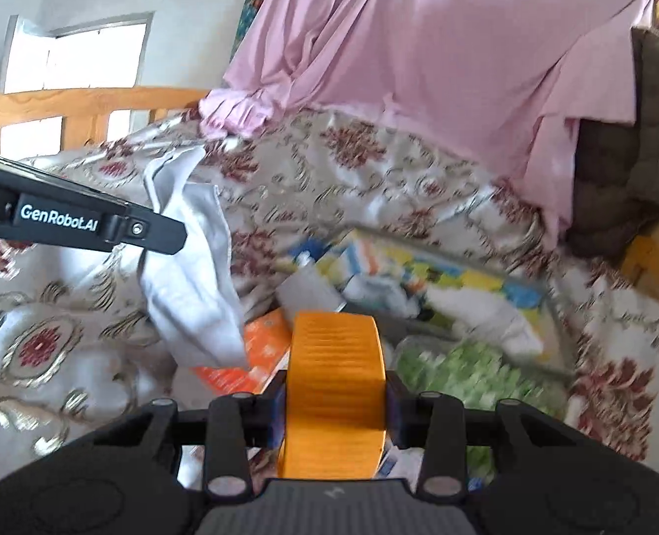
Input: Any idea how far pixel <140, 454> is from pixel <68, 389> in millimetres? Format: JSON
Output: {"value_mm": 212}
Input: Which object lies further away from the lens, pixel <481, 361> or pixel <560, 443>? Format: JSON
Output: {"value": "pixel <481, 361>"}
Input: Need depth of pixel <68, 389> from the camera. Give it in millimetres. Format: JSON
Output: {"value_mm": 202}
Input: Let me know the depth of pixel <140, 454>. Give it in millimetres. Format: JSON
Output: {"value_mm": 59}
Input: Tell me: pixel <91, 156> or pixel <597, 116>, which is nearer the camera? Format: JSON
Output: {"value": "pixel <91, 156>"}
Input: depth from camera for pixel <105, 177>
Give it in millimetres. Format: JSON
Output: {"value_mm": 400}
